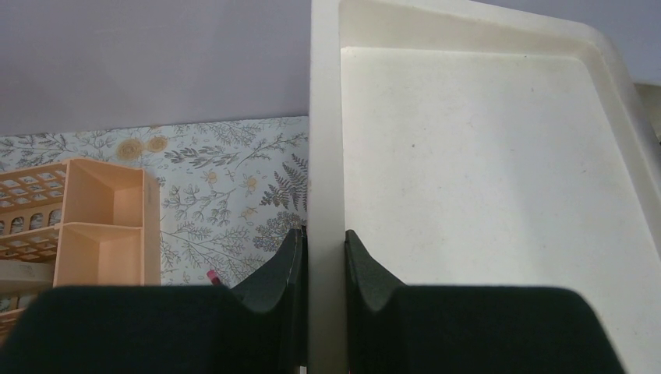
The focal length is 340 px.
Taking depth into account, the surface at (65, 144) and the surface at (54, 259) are 18.0cm apart.
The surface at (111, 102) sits 45.3cm from the camera.
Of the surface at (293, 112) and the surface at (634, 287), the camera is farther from the surface at (293, 112).
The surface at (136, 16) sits 34.7cm from the camera.
